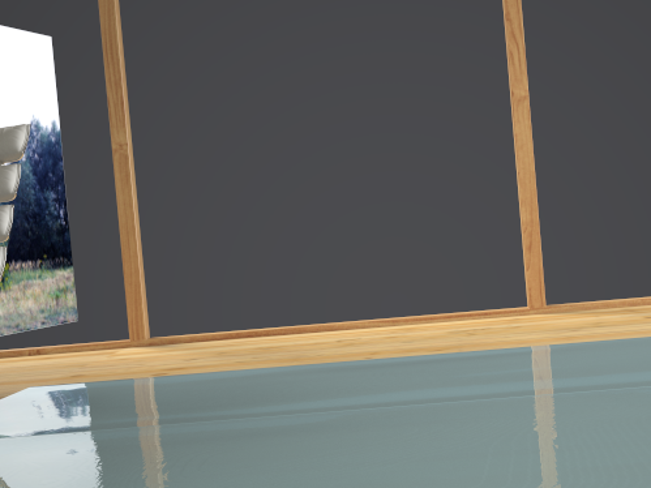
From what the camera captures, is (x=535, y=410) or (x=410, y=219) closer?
(x=535, y=410)

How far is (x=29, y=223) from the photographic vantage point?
5.56 meters

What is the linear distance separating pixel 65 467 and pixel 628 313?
3.01 m

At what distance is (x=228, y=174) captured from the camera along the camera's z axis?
5.47 metres

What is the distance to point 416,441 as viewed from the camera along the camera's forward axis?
254 centimetres

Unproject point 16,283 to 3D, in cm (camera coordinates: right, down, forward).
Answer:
(-146, 19, 558)

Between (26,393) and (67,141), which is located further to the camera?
(67,141)

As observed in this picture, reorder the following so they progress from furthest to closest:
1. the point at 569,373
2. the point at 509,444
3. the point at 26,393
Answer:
1. the point at 26,393
2. the point at 569,373
3. the point at 509,444

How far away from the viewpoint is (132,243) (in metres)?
5.50

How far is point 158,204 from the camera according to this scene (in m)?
5.50

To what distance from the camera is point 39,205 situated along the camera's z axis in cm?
556

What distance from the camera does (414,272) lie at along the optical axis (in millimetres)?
5396

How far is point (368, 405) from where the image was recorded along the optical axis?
311 cm

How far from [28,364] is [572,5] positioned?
9.63 feet

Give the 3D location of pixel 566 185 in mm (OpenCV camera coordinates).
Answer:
(1121, -270, 5317)

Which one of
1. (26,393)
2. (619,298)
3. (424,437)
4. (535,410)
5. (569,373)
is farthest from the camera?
(619,298)

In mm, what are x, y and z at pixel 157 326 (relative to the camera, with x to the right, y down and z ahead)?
(-792, 392, 5520)

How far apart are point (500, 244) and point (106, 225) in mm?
1856

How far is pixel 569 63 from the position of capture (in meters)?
5.31

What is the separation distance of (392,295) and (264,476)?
3119 millimetres

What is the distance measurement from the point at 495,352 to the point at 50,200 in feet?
8.24

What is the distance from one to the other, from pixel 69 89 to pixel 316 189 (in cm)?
125

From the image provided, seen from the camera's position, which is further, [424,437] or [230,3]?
[230,3]
